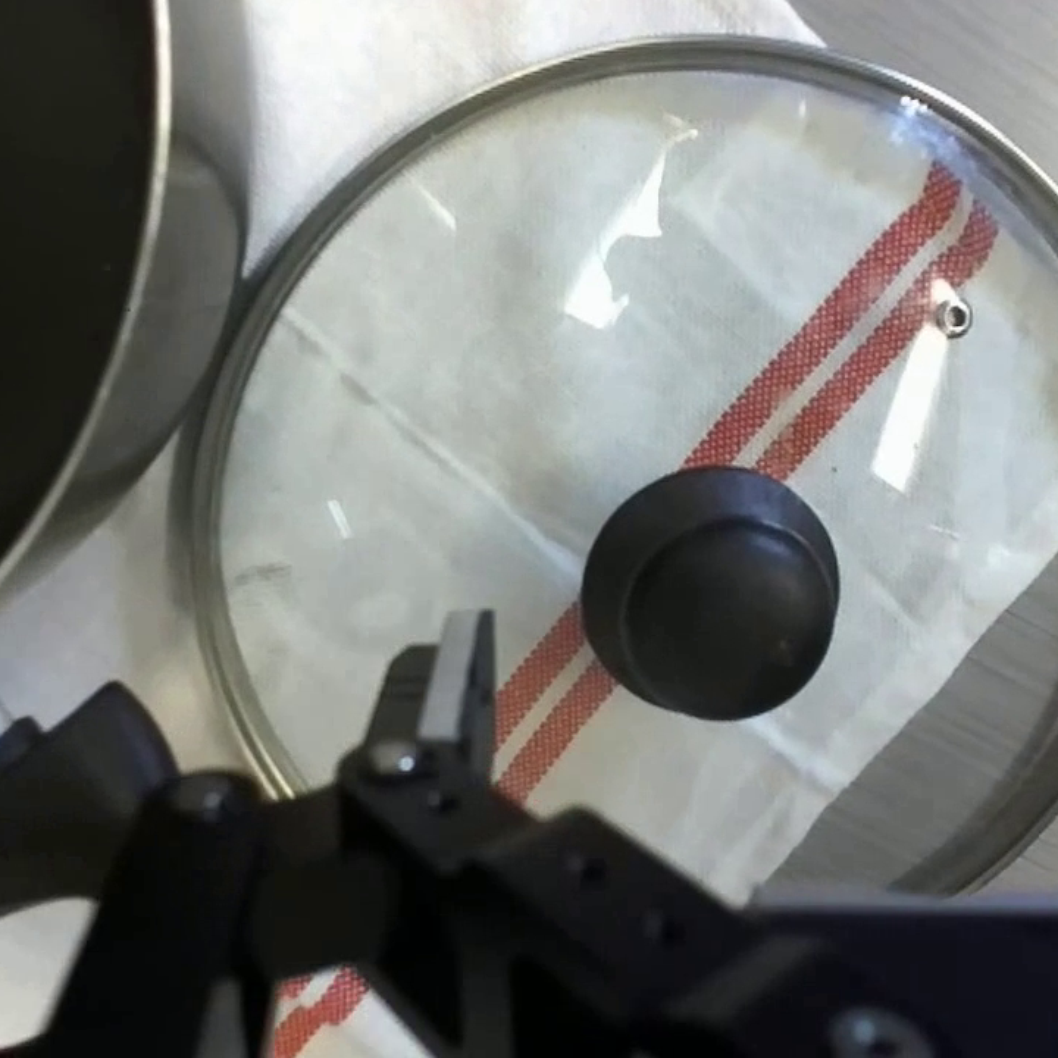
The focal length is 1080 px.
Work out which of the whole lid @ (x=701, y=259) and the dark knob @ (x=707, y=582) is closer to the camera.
The dark knob.
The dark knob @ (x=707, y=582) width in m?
Roughly 0.055 m.
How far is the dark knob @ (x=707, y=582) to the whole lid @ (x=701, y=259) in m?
Roughly 0.088 m.
